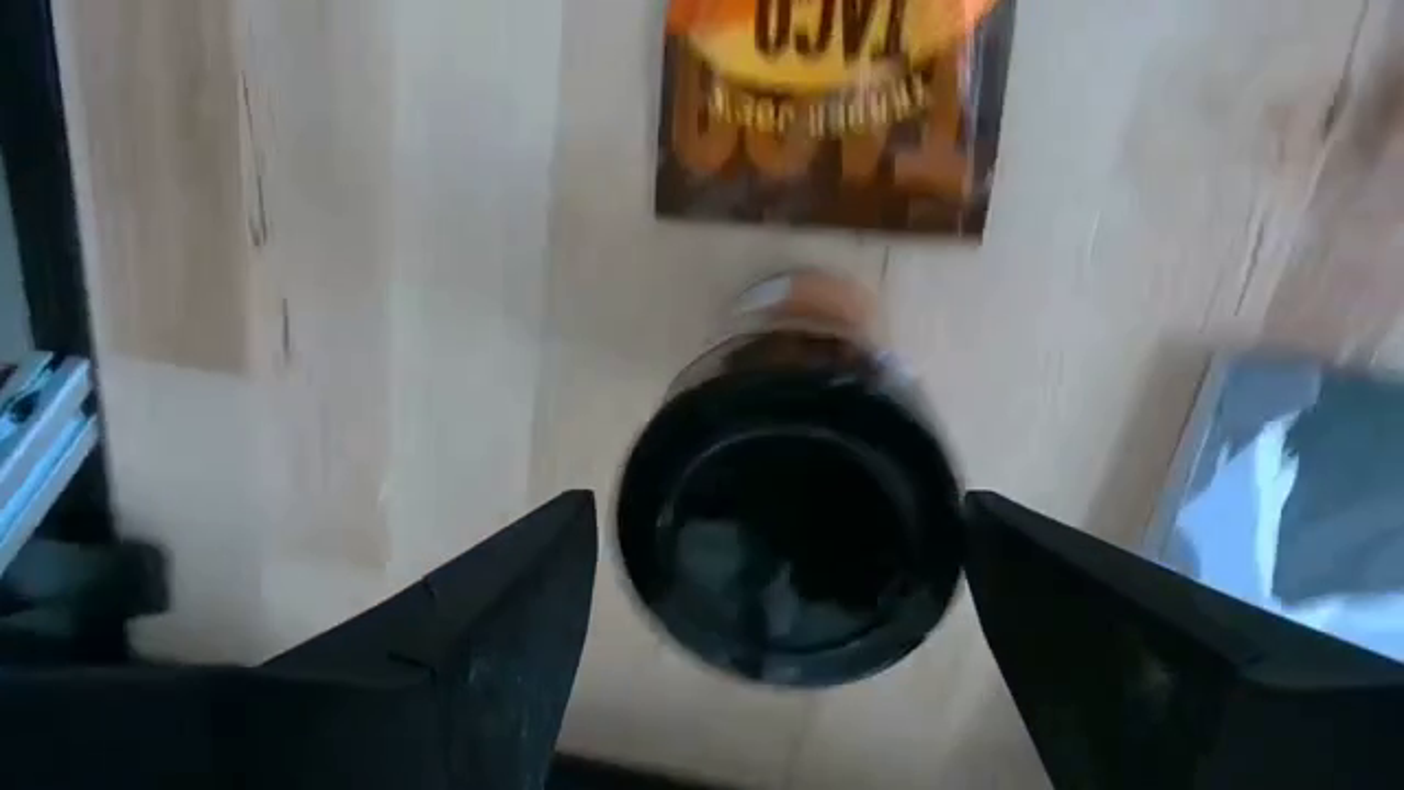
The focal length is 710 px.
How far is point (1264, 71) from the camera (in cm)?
15.2
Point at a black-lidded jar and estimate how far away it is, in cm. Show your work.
Position in the image: (793, 490)
Endpoints: (625, 570), (930, 424)
Apparent span = sqrt((930 - 625)^2 + (570 - 424)^2) = 338 px
Real span: about 4.8 cm
Distance from the camera = focal length * real span / apparent span = 710 * 4.8 / 338 = 10.1 cm
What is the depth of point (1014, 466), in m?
0.185
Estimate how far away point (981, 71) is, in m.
0.158
